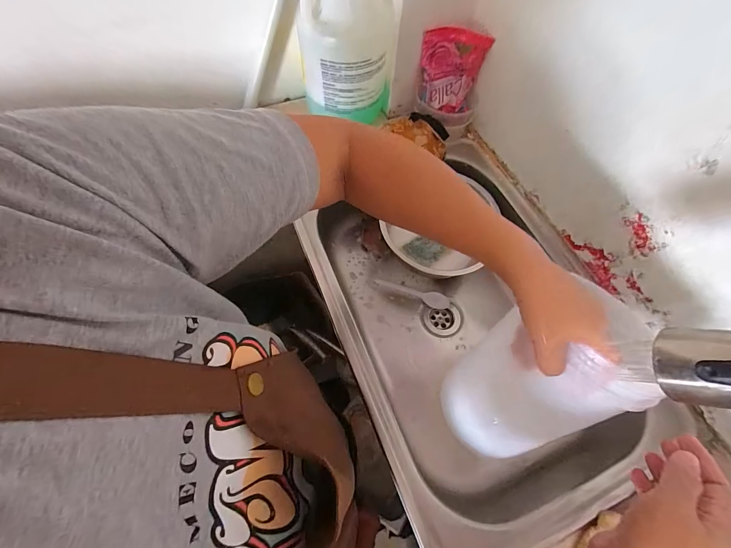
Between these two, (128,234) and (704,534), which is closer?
(128,234)

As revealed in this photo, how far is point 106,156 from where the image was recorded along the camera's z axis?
6.00 inches

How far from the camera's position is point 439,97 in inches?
23.21

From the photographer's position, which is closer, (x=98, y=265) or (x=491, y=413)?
(x=98, y=265)

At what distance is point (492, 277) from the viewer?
0.599 m

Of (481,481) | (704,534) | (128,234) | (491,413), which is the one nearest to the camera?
(128,234)

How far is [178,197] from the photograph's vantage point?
17.5cm

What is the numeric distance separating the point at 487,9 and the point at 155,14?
0.570 metres

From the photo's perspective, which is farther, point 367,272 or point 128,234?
point 367,272

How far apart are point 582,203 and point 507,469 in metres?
0.538

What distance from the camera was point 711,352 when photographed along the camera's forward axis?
19.8cm

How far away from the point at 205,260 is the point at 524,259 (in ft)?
0.870

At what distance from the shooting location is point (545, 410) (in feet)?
1.107

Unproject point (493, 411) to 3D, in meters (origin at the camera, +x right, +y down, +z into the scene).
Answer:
(0.152, 0.163, 0.375)

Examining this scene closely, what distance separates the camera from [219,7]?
19.31 inches

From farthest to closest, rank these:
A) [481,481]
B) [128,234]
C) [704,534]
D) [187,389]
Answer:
[481,481]
[704,534]
[187,389]
[128,234]

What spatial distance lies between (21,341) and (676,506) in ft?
1.323

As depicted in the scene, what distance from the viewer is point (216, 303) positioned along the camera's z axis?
22.0 cm

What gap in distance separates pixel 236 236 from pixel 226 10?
496mm

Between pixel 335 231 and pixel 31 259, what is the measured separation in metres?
0.521

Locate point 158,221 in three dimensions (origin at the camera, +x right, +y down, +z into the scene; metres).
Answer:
(-0.111, -0.028, 0.169)

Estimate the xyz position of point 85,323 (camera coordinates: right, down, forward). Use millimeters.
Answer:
(-124, 22, 139)

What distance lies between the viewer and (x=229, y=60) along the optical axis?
58.9 cm
